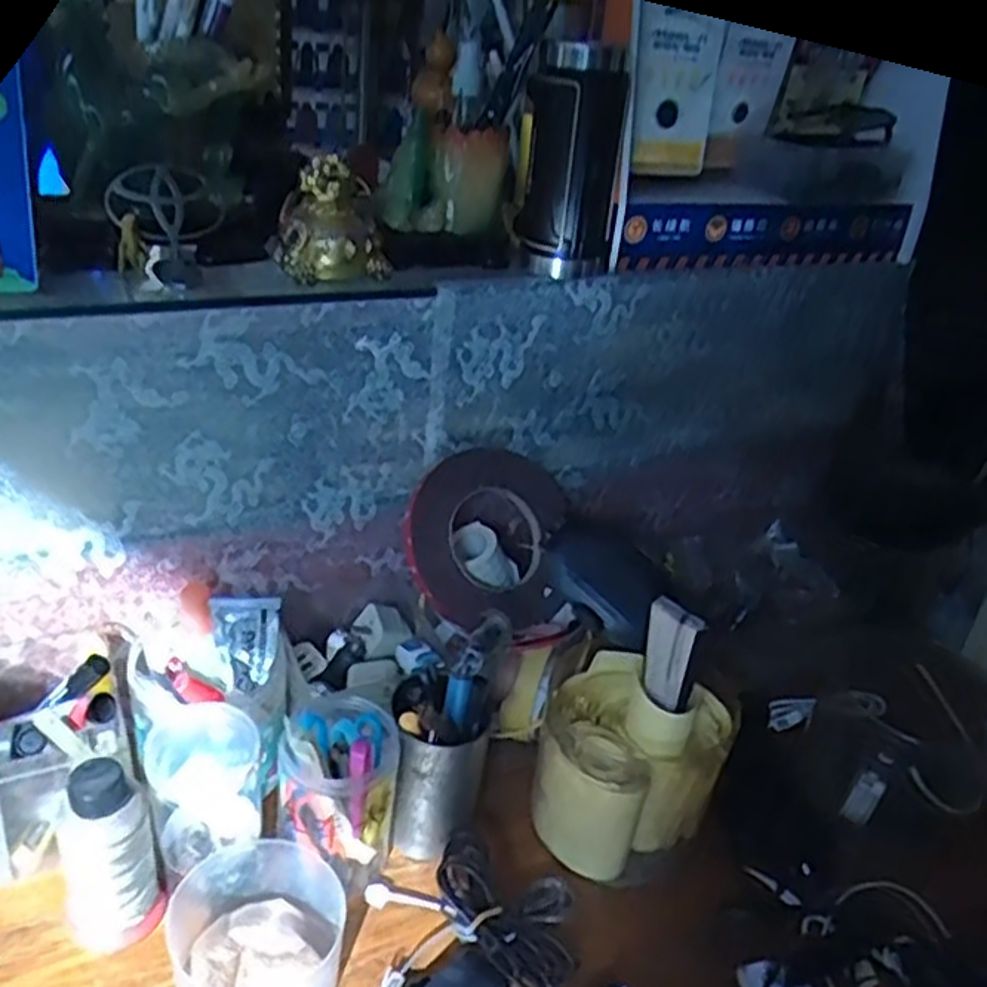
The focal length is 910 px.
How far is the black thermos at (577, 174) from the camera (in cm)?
65.0
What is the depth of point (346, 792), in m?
0.547
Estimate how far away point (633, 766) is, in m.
0.580
